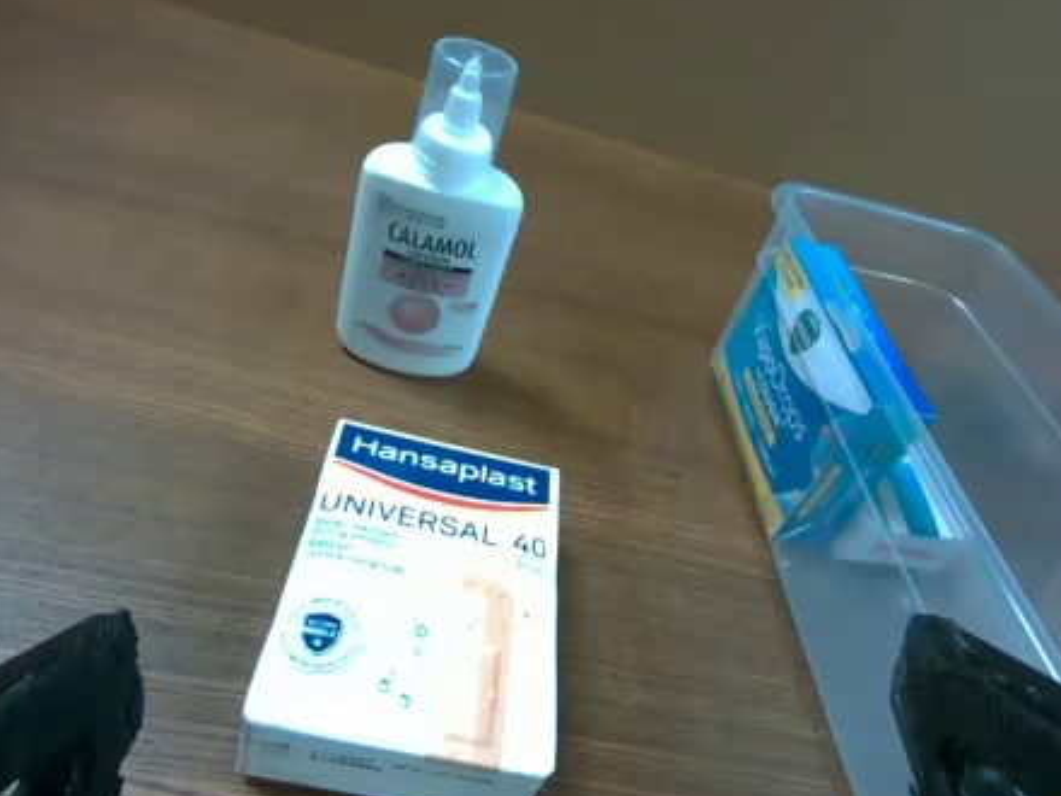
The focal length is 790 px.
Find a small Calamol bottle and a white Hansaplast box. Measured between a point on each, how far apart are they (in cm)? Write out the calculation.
Small Calamol bottle: pixel (437, 203), depth ~ 28.7 cm
White Hansaplast box: pixel (401, 710), depth ~ 20.3 cm
Difference across the image ~ 15.0 cm
Depth difference = 28.7 - 20.3 = 8.4 cm
Distance = sqrt(difference across the image**2 + depth difference**2) = sqrt(15.0**2 + 8.4**2) = 17.2 cm
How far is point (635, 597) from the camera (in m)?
0.30
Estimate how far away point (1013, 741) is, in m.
0.07
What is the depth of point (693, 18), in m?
0.55
